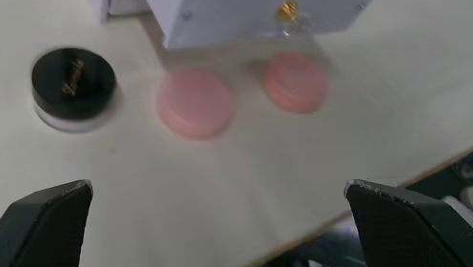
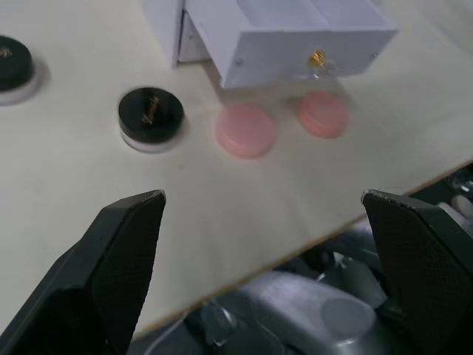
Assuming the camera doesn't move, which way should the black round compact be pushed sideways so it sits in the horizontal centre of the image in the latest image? Right
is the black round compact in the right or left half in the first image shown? Left
